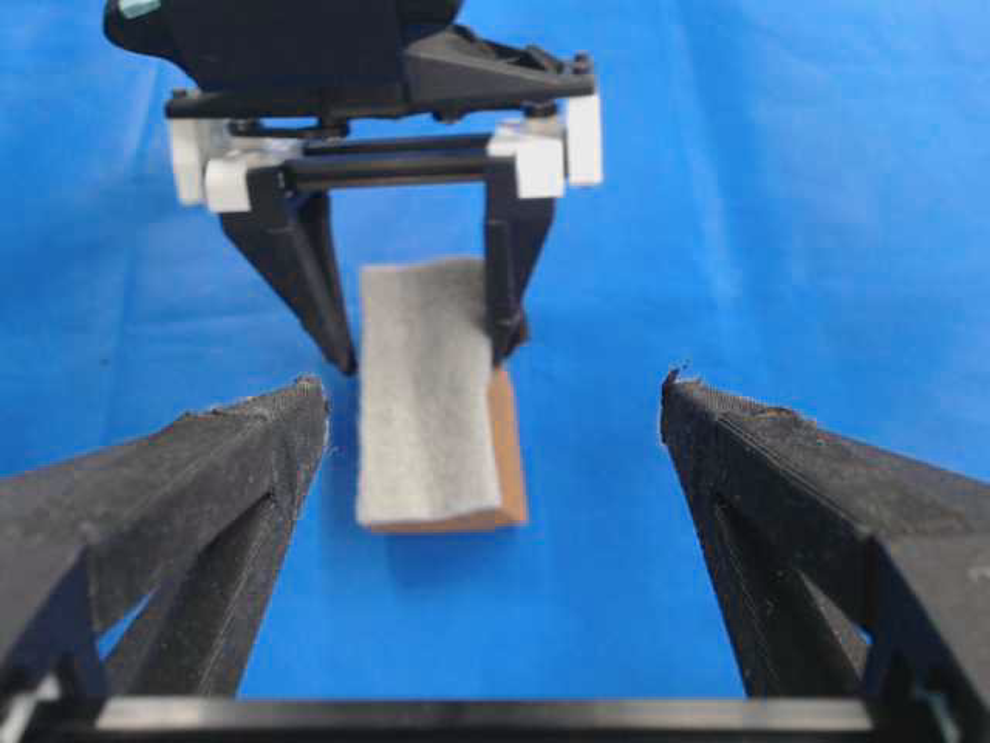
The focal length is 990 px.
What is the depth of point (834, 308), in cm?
39.9
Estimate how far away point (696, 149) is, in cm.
45.0
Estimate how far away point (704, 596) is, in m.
0.351
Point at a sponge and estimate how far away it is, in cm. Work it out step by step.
Pixel: (441, 468)
Endpoints: (360, 397), (512, 393)
Apparent size = √((512 − 360)² + (397 − 393)²) = 152 px
Physical size ≈ 5.5 cm
Depth = focal length × physical size / apparent size = 990 × 5.5 / 152 = 35.8 cm
